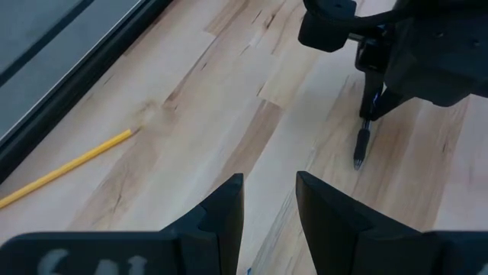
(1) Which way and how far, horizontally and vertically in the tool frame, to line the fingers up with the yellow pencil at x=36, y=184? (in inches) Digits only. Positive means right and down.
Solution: -9.0, 2.9
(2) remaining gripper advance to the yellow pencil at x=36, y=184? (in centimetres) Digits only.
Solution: 12.5
